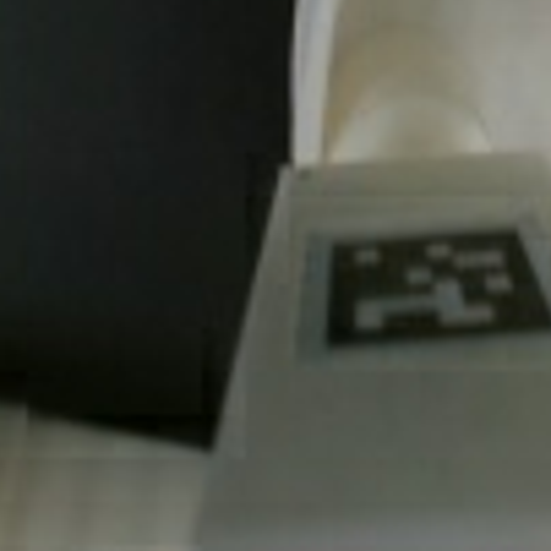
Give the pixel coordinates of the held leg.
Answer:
(450, 406)

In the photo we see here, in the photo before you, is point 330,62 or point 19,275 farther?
point 19,275

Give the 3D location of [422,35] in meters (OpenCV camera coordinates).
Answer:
(0.026, -0.024, 0.149)

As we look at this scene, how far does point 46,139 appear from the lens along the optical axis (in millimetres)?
162

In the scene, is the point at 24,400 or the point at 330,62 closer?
the point at 330,62

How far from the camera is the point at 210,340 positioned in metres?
0.171

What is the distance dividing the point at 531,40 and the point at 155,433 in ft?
0.278

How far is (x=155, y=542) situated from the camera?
0.536ft

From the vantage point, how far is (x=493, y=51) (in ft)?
0.491

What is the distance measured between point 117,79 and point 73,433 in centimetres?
4.2

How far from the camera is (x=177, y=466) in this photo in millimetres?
175

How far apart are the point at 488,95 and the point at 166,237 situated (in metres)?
0.062

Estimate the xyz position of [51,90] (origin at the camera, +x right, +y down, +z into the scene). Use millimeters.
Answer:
(-40, -19, 160)

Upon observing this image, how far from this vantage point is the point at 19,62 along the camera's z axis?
15.8 cm

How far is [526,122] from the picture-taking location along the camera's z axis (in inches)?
6.01

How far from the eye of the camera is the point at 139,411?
17.5 cm

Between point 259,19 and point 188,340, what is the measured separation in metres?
0.039
